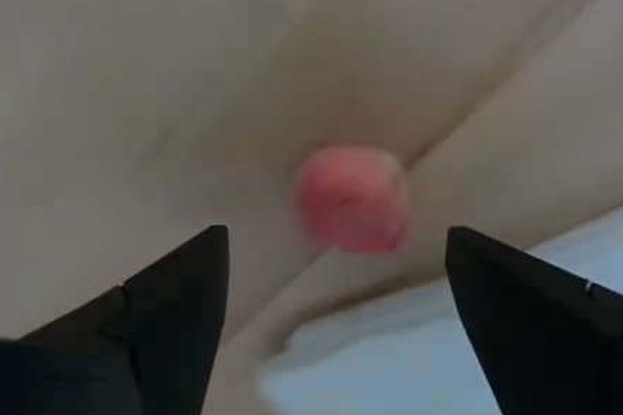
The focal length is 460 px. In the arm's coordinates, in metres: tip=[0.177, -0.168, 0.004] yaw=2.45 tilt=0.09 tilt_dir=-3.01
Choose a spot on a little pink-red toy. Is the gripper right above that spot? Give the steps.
Little pink-red toy: at (352, 183)
Going straight down, the gripper lands at: (332, 229)
Error right in the picture ~ 0.005 m
Error up in the picture ~ 0.012 m
Picture right, in the arm's axes = (cos(yaw), sin(yaw)) = (cos(2.45), sin(2.45)) = (-0.770, 0.638)
Picture up, in the arm's axes = (-sin(yaw), cos(yaw)) = (-0.638, -0.770)
Move = error right * picture right + error up * picture up = 0.005 * (-0.770, 0.638) + 0.012 * (-0.638, -0.770) = (-0.012, -0.006) m
New position = tip + move = (0.177, -0.168) + (-0.012, -0.006) = (0.165, -0.174) m
Length of the move = sqrt((-0.012)**2 + (-0.006)**2) = 0.013 m
Lined up (within 0.02 m)? 0.013 < 0.02, so yes
